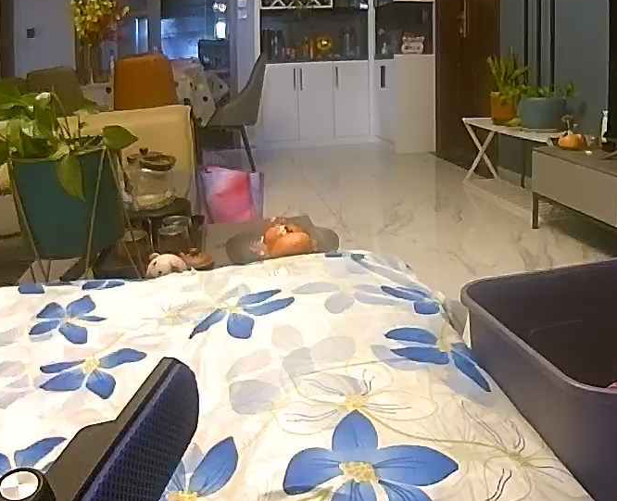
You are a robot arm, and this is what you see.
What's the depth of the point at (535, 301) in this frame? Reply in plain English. From the viewpoint of this photo, the point at (535, 301) is 49.1 centimeters away.
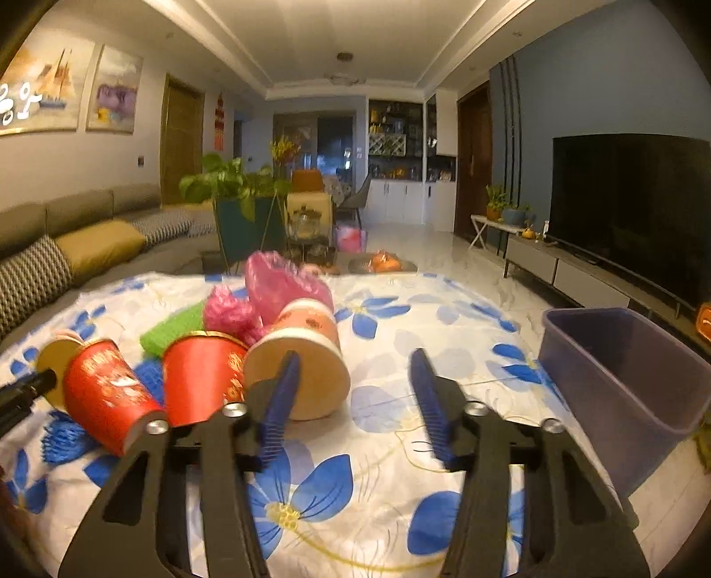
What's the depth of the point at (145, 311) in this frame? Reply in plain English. From the viewpoint of this photo, the point at (145, 311) is 29.9 centimeters away.
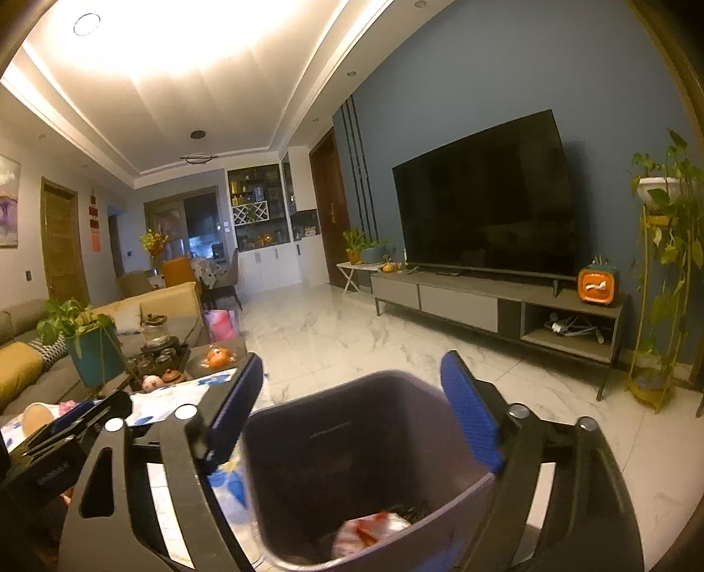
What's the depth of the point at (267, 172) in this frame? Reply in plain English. From the viewpoint of this photo, the point at (267, 172) is 443.8 centimeters away.
